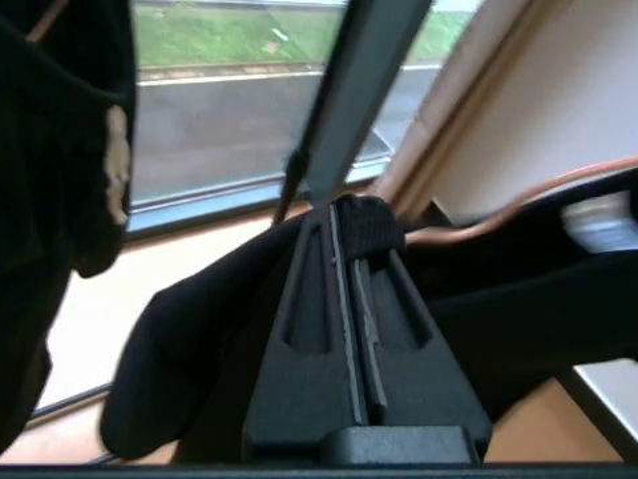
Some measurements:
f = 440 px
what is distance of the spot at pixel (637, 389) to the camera 1.295 m
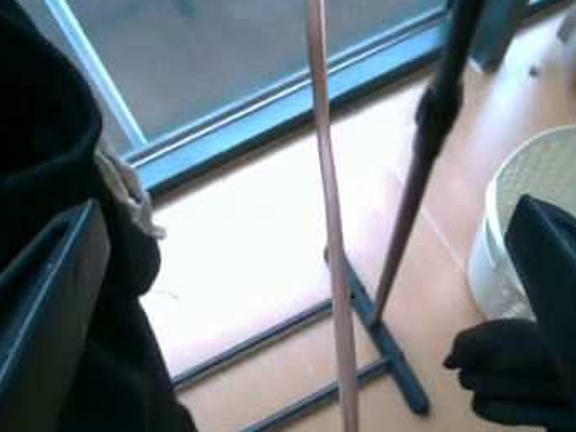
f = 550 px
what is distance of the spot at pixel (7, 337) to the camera 0.110 m
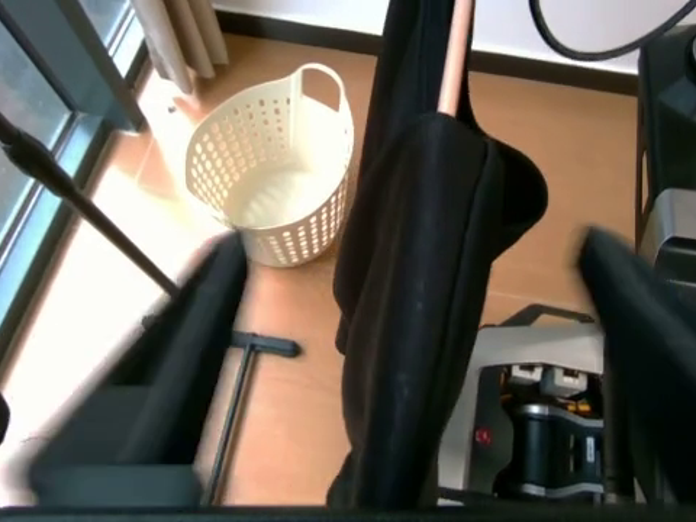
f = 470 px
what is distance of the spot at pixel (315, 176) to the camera 1.320 m
